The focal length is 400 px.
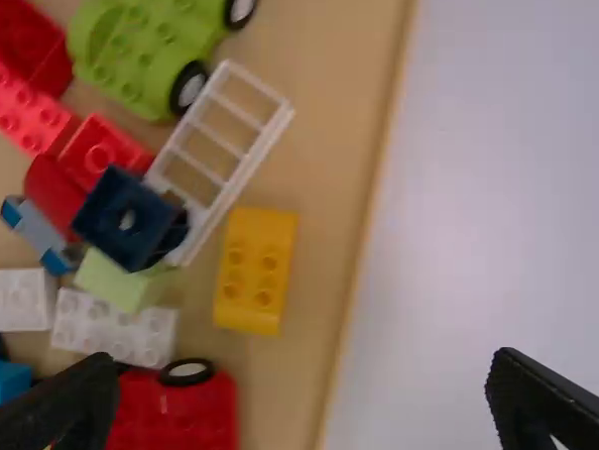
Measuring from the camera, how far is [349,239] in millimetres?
199

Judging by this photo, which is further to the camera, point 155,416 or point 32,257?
point 32,257

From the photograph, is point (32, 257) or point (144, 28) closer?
point (144, 28)

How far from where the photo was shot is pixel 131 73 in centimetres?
18.4

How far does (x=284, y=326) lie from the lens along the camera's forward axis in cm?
20.4

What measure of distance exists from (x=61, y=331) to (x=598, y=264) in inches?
10.91

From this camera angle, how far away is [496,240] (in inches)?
7.74

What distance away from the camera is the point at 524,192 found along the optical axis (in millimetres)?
195

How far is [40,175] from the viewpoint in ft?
0.611

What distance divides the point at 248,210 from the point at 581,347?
0.588ft

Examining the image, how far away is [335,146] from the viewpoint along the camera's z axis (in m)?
0.198

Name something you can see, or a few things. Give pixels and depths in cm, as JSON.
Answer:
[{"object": "yellow block", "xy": [257, 272], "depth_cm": 18.5}]

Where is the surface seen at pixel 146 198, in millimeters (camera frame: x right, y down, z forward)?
(-62, -11, 160)

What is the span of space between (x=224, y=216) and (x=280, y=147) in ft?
0.150

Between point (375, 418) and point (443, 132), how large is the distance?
0.498ft

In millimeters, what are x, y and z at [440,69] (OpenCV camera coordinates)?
(71, -79, 198)

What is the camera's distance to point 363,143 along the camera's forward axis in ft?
0.649
